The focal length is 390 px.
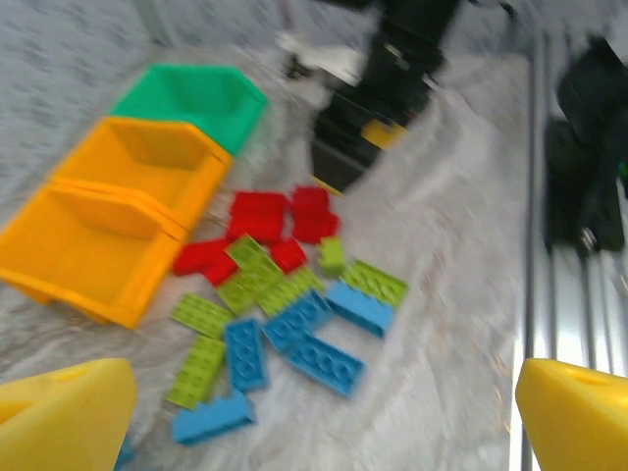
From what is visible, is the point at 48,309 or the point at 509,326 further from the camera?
the point at 48,309

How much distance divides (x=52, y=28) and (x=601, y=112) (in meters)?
0.776

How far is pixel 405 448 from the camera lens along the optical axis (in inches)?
12.21

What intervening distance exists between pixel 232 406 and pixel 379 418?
12.4 cm

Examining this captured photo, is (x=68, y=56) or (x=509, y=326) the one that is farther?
(x=68, y=56)

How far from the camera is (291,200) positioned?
441 millimetres

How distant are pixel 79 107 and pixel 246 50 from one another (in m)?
0.320

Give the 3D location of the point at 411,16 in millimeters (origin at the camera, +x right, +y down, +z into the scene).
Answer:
(66, -155, 269)

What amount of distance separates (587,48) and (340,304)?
1.057ft

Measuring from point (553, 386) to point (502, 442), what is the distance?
0.279 meters

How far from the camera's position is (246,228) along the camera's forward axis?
44.1 cm

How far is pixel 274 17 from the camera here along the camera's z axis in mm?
729

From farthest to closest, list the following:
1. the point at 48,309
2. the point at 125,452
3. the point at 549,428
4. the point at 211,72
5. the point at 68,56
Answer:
the point at 68,56
the point at 211,72
the point at 48,309
the point at 125,452
the point at 549,428

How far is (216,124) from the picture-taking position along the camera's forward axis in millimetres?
593

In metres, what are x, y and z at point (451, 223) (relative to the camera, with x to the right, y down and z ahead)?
(0.148, -0.014, 0.429)

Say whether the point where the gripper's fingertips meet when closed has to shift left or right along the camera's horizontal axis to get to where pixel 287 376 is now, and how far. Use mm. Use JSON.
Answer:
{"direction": "left", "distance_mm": 31}

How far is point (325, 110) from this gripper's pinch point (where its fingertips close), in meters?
0.263

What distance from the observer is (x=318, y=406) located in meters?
0.339

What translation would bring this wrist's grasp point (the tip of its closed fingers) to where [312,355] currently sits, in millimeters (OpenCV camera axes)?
(-7, 73, 255)

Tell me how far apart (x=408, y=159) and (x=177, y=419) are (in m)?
0.385

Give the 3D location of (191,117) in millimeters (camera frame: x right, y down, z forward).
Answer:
(-202, -189, 610)

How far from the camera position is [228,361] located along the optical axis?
372 mm

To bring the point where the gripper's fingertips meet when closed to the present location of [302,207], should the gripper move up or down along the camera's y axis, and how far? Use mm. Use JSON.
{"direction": "up", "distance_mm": 67}

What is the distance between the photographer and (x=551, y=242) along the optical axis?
15.33 inches

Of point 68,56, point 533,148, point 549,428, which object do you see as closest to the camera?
point 549,428

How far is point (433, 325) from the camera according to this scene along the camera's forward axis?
36.6 cm

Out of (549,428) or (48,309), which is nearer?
(549,428)
